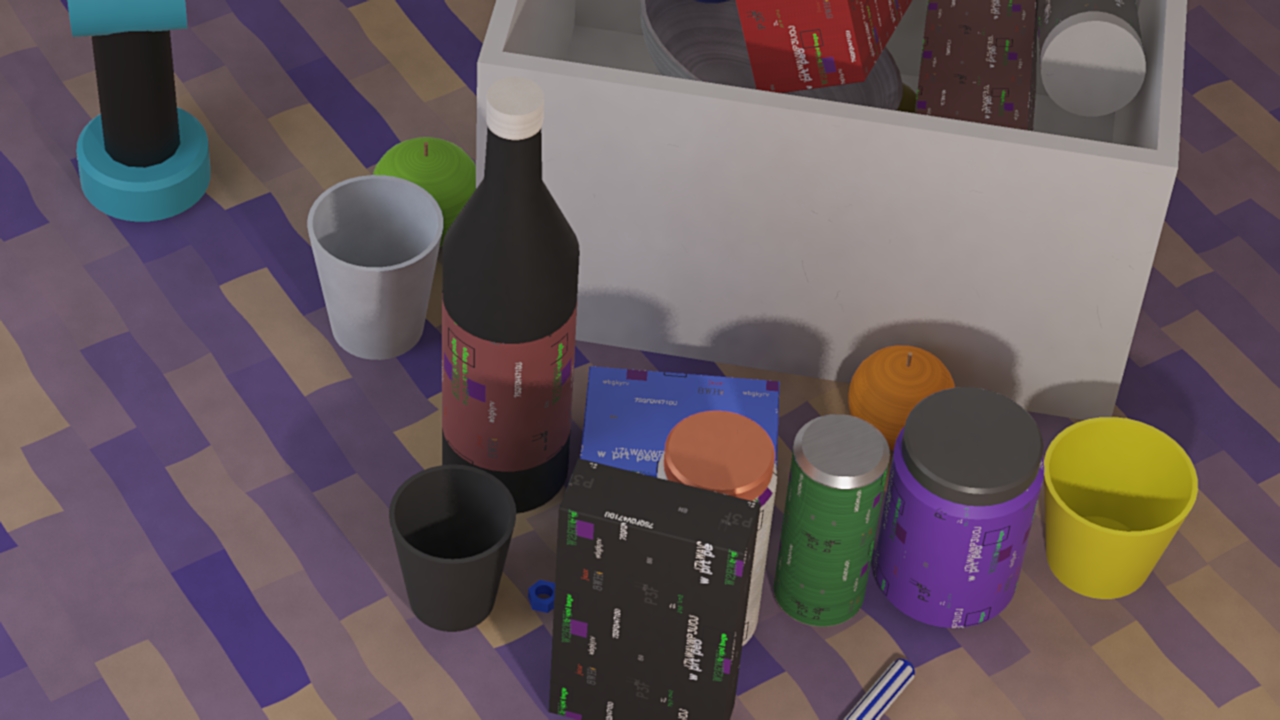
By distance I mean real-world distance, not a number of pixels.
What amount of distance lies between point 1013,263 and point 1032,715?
0.265 metres

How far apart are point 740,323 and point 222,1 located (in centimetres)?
47.8

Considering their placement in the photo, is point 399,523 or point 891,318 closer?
point 399,523

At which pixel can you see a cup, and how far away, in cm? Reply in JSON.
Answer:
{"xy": [1113, 495], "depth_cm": 170.2}

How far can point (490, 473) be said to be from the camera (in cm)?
166.9

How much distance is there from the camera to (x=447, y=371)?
163.4 centimetres

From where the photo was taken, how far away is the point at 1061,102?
1.722 m

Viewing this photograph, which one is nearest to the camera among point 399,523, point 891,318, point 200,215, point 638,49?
point 399,523

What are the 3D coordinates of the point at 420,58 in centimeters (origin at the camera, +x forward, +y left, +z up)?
(196.0, 15.0, 20.6)

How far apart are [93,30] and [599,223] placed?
0.328 metres

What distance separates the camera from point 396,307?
173.2 cm

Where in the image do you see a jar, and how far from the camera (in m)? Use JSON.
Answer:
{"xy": [959, 507], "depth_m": 1.576}

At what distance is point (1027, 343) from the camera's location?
1729 millimetres

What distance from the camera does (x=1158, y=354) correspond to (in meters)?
1.811

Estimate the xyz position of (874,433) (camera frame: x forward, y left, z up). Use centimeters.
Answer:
(157.6, -12.9, -4.0)

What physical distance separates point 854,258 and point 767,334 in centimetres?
9.0

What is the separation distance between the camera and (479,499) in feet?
5.342

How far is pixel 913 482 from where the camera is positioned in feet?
5.206

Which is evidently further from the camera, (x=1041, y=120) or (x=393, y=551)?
(x=1041, y=120)
